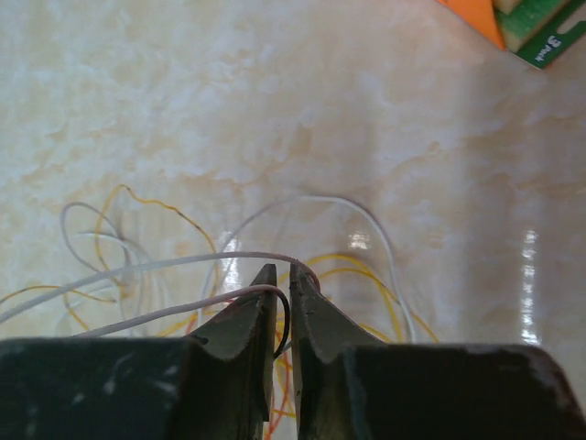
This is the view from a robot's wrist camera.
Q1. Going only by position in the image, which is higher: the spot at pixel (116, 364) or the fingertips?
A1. the fingertips

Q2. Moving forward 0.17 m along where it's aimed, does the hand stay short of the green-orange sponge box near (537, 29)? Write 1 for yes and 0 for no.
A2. 0

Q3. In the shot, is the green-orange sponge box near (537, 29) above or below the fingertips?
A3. above

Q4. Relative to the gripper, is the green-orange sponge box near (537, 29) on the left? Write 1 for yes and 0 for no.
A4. 0

